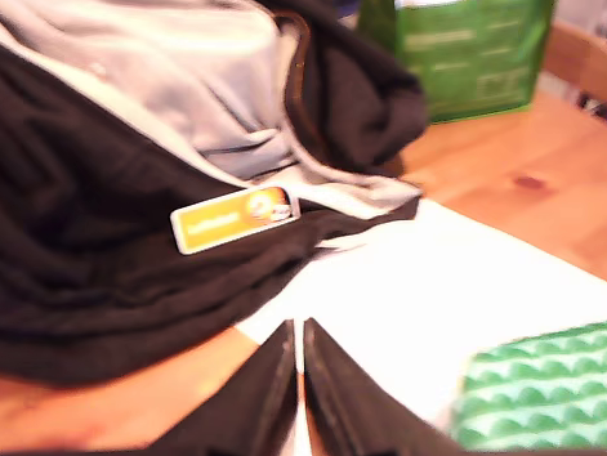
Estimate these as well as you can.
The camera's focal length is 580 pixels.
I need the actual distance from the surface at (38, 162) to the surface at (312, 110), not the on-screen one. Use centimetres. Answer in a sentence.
The segment joining the surface at (38, 162) and the surface at (312, 110) has a length of 22.6 cm.

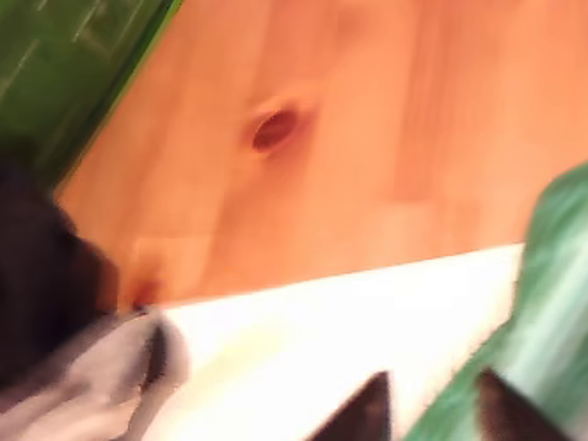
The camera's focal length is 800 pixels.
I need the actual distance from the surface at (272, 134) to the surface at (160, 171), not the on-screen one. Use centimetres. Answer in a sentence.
The segment joining the surface at (272, 134) and the surface at (160, 171) has a length of 6.6 cm.

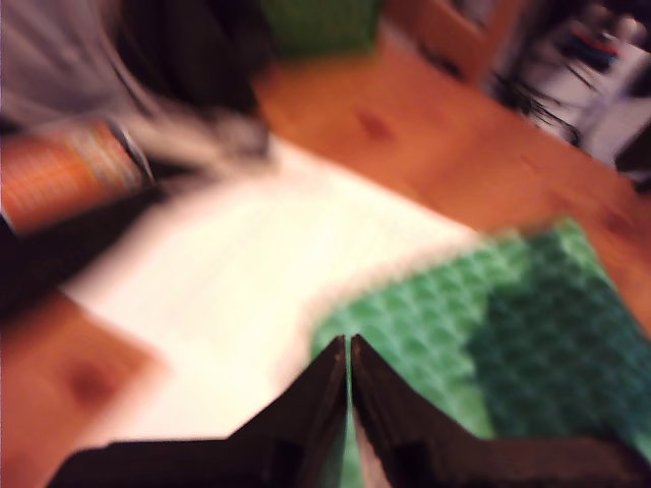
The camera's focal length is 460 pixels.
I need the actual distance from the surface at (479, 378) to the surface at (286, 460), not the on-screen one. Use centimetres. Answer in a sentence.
The segment joining the surface at (479, 378) and the surface at (286, 460) has a length of 21.7 cm.

